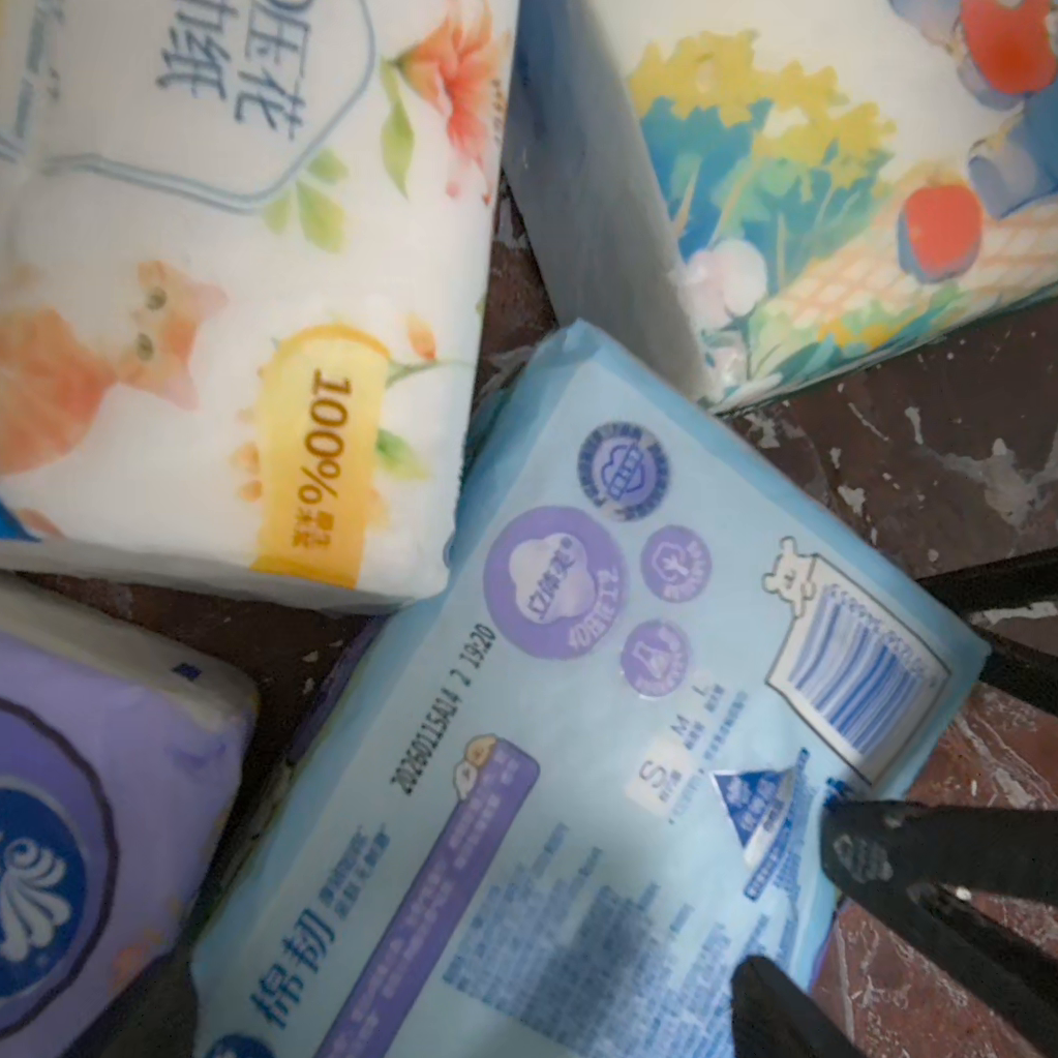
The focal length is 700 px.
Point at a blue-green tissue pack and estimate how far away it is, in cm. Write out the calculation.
Location: (671, 668)
Opposite edges: (328, 719), (813, 972)
Apparent span = sqrt((813 - 328)^2 + (972 - 719)^2) = 547 px
Physical span: about 9.1 cm
Distance from the camera = focal length * physical span / apparent span = 700 * 9.1 / 547 = 11.6 cm
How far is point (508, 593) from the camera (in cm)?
10.5
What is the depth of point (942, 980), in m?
0.193
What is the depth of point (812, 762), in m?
0.116
